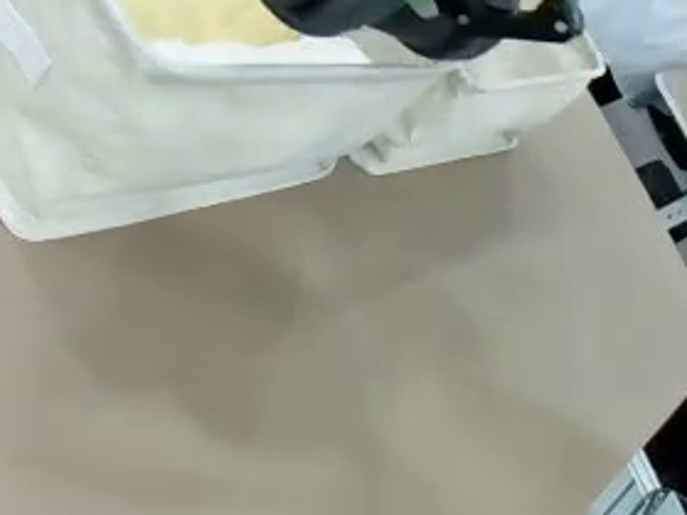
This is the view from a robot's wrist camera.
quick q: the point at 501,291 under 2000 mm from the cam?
yes
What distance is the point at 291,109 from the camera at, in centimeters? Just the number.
47.0
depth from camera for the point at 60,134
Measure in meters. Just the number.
0.411
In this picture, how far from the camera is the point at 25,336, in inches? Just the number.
16.5
